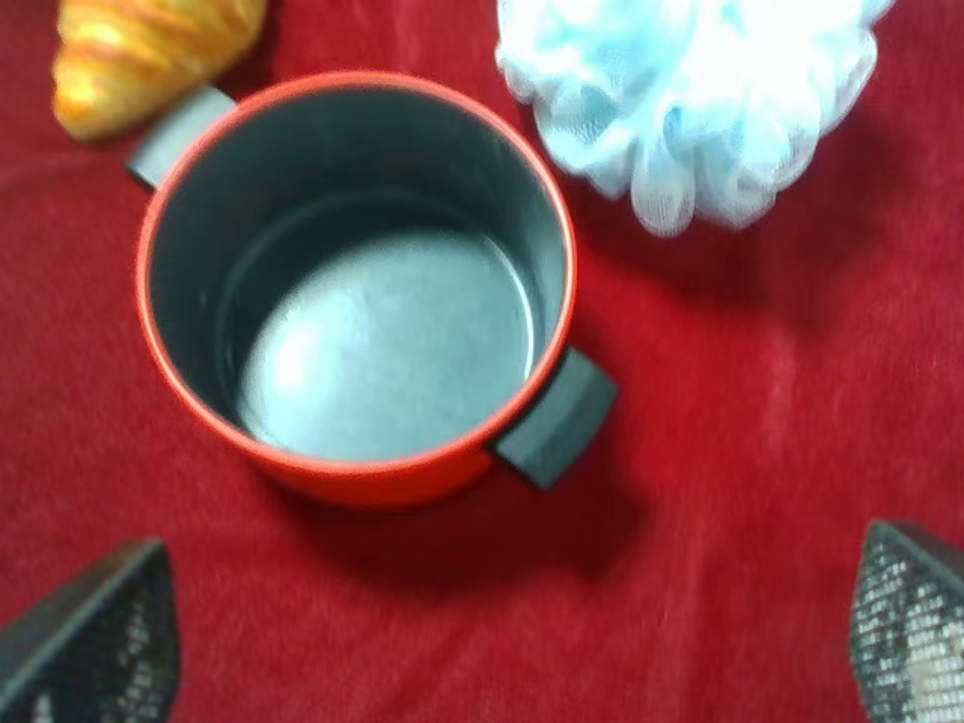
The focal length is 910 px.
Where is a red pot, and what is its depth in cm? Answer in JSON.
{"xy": [360, 285], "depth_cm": 37.3}
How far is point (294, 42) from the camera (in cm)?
41.3
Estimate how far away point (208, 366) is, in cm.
34.3
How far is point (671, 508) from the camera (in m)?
0.347
